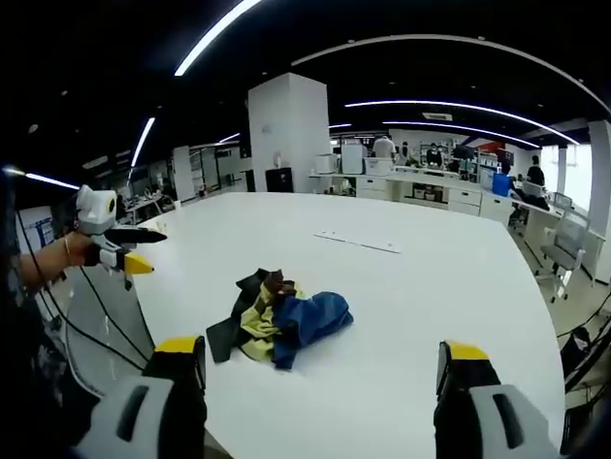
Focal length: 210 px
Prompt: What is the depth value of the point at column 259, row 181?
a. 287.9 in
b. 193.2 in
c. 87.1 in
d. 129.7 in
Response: d.

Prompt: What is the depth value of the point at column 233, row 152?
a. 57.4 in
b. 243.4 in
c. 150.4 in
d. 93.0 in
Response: b.

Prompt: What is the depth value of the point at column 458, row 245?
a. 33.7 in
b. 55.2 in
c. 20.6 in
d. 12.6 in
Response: c.

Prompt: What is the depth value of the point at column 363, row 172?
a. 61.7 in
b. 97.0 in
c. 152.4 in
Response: b.

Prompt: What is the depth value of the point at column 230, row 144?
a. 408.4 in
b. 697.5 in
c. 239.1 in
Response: c.

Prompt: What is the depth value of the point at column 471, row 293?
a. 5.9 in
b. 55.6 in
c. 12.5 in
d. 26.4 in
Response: c.

